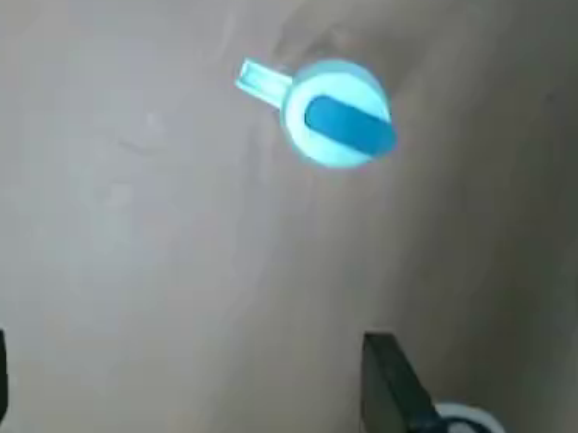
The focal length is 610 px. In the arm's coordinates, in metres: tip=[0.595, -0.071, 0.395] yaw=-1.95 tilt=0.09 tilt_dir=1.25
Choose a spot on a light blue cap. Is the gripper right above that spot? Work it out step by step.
Light blue cap: at (341, 112)
Where the gripper would land: (259, 145)
Gap right in the picture ≈ 0.055 m
Gap up in the picture ≈ 0.045 m
Picture right, in the arm's axes = (cos(yaw), sin(yaw)) = (cos(-1.95), sin(-1.95)) = (-0.370, -0.929)
Picture up, in the arm's axes = (-sin(yaw), cos(yaw)) = (0.929, -0.370)
Move = gap right · picture right + gap up · picture up = 0.055 · (-0.370, -0.929) + 0.045 · (0.929, -0.370) = (0.021, -0.068) m
New position = tip + move = (0.595, -0.071) + (0.021, -0.068) = (0.616, -0.139) m
Distance to move = √(0.021² + (-0.068)²) = 0.071 m
Lined up (within 0.02 m)? 0.071 ≥ 0.02, so no
